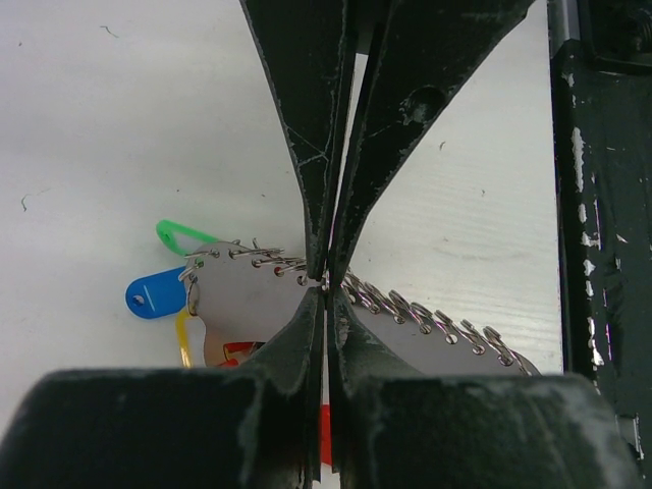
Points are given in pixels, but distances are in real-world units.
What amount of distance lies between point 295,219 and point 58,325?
0.440 ft

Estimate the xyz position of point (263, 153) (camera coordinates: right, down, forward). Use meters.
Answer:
(-0.042, -0.055, 0.241)

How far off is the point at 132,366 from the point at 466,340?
0.158 m

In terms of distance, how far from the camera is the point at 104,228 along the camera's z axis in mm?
221

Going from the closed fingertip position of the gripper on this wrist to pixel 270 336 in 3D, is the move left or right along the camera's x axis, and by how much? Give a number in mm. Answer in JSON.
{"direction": "left", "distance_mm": 22}

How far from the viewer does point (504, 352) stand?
13.9 cm

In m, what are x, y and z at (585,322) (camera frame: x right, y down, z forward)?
(0.134, 0.042, 0.209)

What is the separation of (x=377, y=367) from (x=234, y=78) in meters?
0.239

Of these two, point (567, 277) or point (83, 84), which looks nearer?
point (567, 277)

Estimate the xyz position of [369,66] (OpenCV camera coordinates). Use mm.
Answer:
(7, -34, 75)

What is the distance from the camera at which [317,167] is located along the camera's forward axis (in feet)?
0.321

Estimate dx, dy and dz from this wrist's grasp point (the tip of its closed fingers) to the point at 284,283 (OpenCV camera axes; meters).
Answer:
(-0.016, -0.004, 0.006)

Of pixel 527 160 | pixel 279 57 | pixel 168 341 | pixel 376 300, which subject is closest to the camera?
pixel 279 57

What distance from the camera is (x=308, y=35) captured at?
0.228 feet

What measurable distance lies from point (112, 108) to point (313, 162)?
0.704 ft

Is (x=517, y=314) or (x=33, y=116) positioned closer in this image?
(x=517, y=314)

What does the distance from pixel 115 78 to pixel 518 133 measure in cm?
26.4

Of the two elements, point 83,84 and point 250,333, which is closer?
point 250,333

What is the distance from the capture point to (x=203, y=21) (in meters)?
0.278

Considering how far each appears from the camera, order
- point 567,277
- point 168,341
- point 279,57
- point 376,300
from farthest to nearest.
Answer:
point 567,277
point 168,341
point 376,300
point 279,57

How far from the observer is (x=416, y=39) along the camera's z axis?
0.216 ft

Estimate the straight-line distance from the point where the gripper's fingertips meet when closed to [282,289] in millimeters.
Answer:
18

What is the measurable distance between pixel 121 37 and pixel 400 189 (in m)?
0.220

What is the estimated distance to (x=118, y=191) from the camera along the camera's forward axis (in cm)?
23.0

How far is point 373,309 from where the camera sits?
0.148m

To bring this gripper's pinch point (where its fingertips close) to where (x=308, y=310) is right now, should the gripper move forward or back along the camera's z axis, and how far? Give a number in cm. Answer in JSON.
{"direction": "back", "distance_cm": 3.4}

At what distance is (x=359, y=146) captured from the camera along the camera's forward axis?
0.296 ft
